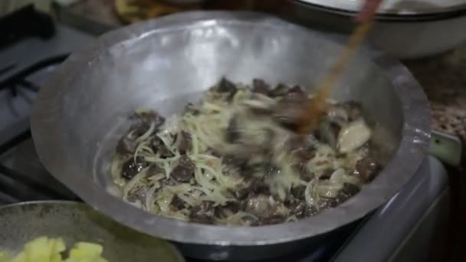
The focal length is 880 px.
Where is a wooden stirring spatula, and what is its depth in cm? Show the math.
Position in the image: (332, 80)
Edge pixels: (300, 133), (370, 20)
Apparent span = sqrt((370 - 300)^2 + (133 - 20)^2) = 133 px
Actual span: about 12.5 cm
Distance = focal length * actual span / apparent span = 880 * 12.5 / 133 = 82.7 cm
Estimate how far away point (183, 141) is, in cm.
88.4
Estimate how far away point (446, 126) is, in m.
0.894
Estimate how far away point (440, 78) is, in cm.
96.2
